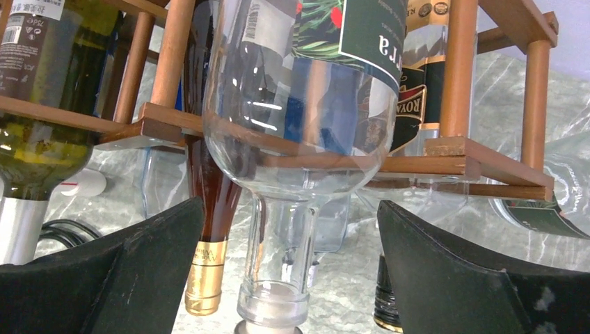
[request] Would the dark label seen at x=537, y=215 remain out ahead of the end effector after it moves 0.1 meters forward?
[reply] No.
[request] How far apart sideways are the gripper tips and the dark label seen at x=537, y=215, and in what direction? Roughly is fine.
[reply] Right 0.22 meters.
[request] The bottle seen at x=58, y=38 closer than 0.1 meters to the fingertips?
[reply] No.
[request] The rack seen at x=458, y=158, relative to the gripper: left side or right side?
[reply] Right.
